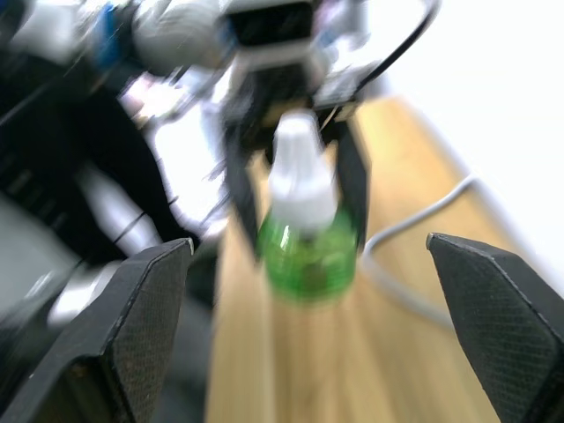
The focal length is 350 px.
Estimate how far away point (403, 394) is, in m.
0.252
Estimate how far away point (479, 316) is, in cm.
7.8
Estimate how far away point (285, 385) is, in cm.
26.9
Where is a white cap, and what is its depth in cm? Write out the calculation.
Position in the image: (302, 187)
Edges: (269, 175), (329, 169)
Apparent size = √((329 - 269)² + (175 - 169)²) = 60 px
True size ≈ 2.3 cm
Distance from the camera = focal length · true size / apparent size = 350 · 2.3 / 60 = 13.4 cm
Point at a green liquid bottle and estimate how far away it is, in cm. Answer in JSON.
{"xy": [306, 233], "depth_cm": 13.8}
